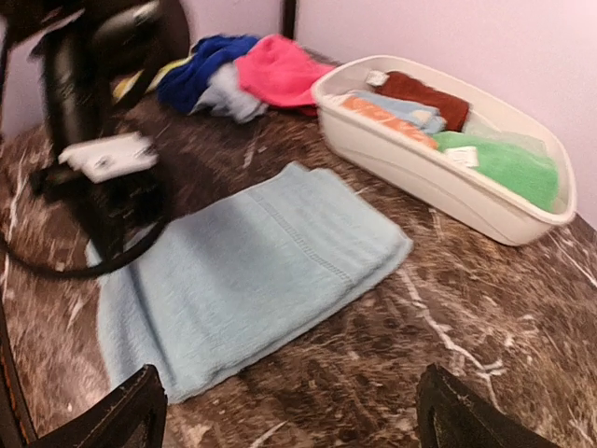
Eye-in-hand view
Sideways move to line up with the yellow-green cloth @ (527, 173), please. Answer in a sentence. To be in line with the yellow-green cloth @ (527, 173), the fingertips should slide 256 mm to the right.
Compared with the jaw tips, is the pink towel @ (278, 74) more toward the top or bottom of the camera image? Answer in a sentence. The pink towel @ (278, 74) is closer to the top edge than the jaw tips.
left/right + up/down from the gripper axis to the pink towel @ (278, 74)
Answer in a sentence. To center the pink towel @ (278, 74) on the tool axis, the gripper moves 19 mm to the left and 99 mm up.
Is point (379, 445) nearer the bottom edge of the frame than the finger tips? Yes.
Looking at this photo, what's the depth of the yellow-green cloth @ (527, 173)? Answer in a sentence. The range from the camera to the yellow-green cloth @ (527, 173) is 278 mm.
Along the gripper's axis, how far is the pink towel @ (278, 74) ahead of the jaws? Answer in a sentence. The remaining forward travel before the fingers are even with the pink towel @ (278, 74) is 420 mm.
